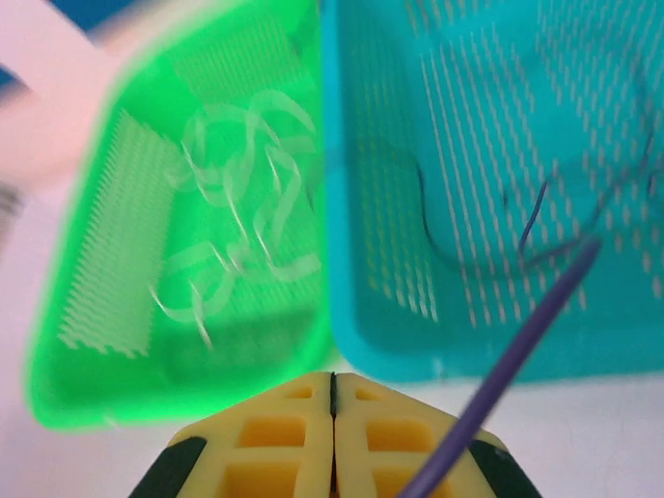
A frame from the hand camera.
Question: Report the distance the green basket seen at column 162, row 327 lies ahead of the fingertips along the gripper's heading. In millimeters, please. Leave out the unit.
Answer: 231

Question: fingertips to the teal basket seen at column 482, row 116, forward component along the approach axis only? In millimeters, please. Leave out the unit.
Answer: 261

Question: Please report the left/right offset of the teal basket seen at column 482, row 116 from the gripper. In millimeters, please. Leave out the unit. Use signs: + is right.
Answer: +115

Question: Determine whether the green basket seen at column 162, row 327 is positioned to the right of the gripper in the frame. Yes or no?
Answer: No

